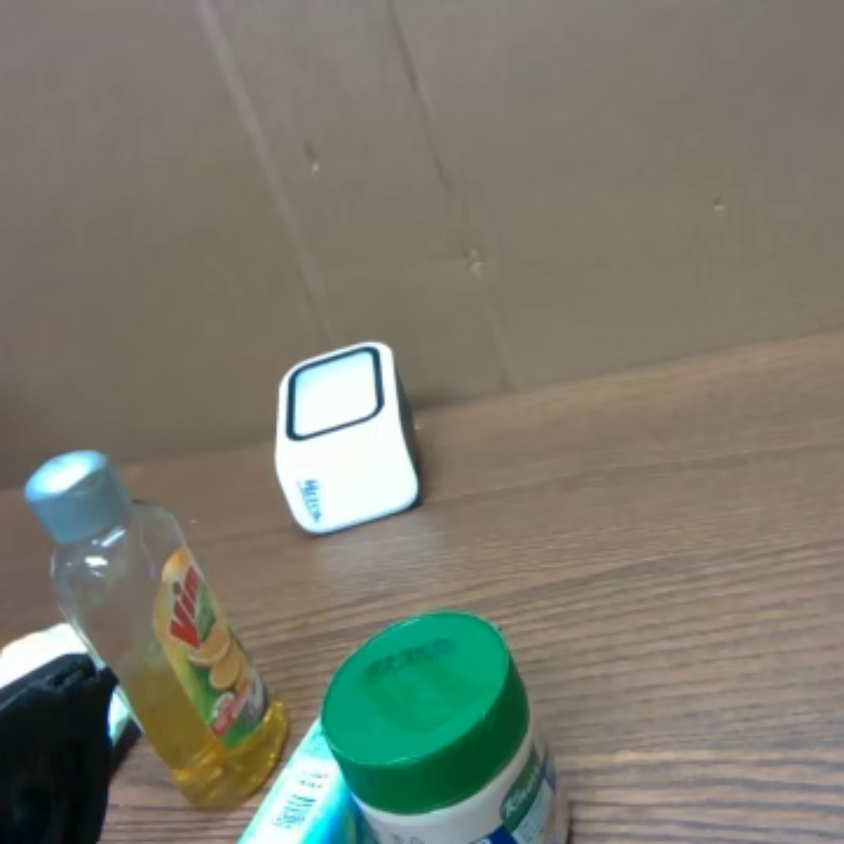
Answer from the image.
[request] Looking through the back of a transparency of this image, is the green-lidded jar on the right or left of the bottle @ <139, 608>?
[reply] left
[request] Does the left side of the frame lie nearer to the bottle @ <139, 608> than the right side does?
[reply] yes
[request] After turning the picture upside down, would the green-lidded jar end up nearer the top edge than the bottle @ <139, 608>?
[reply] yes
